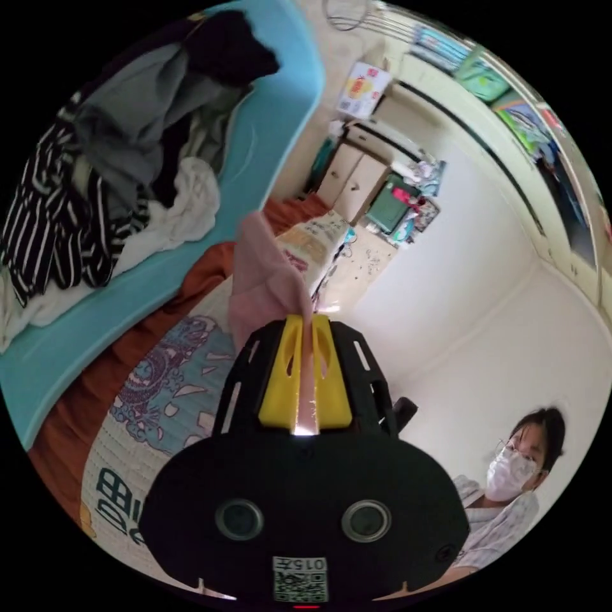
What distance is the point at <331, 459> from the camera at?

0.04 m

